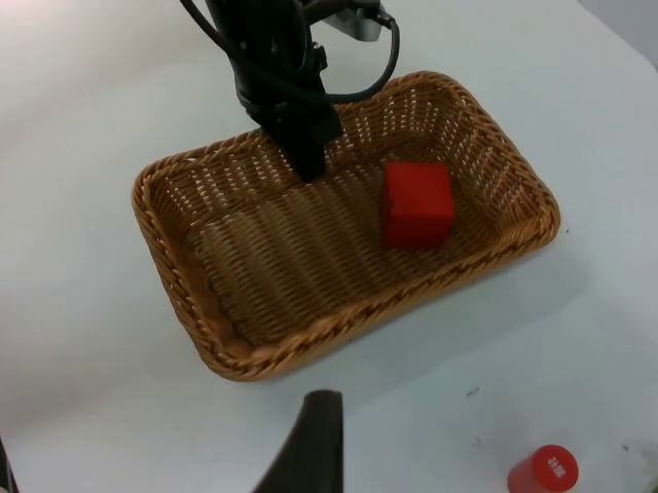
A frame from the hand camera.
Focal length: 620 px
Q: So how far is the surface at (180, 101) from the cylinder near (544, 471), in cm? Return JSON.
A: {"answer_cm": 45.3}
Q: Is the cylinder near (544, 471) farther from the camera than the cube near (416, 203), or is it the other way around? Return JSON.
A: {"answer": "cube"}
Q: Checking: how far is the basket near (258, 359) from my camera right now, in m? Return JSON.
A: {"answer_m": 0.417}
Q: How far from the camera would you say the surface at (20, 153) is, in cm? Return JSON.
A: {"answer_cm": 56.7}
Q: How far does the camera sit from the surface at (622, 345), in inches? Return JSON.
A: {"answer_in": 19.5}
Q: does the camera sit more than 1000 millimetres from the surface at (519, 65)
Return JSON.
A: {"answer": false}
